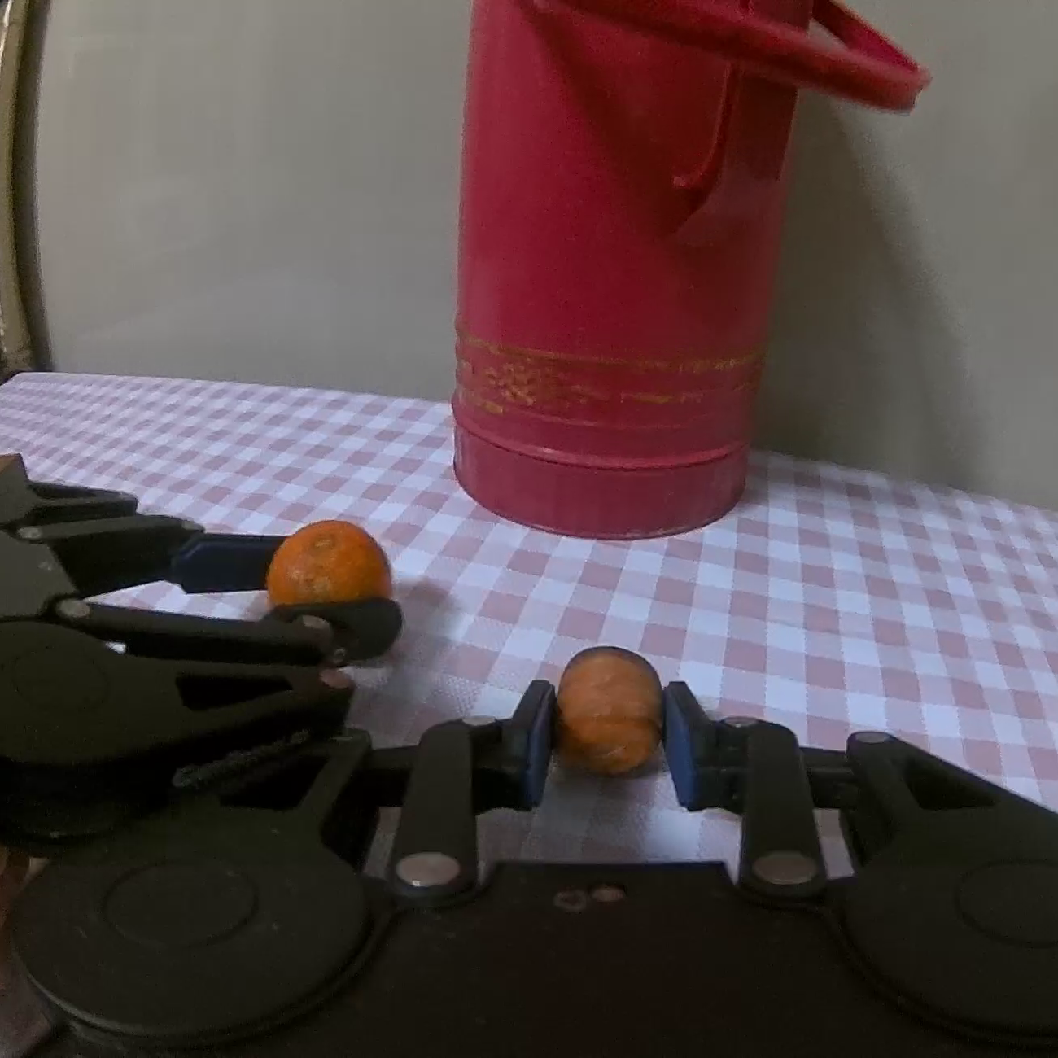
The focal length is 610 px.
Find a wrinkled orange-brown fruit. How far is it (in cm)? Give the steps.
Location: (607, 696)
Endpoints: (609, 647), (609, 774)
Span in the image = 774 - 647 = 127 px
True span: about 3.1 cm
Distance from the camera = focal length * true span / span in the image = 610 * 3.1 / 127 = 14.9 cm
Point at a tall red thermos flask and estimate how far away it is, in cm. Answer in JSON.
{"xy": [630, 130], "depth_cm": 17.2}
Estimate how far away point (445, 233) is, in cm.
35.7
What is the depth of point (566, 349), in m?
0.227
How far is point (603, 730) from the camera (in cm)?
13.3
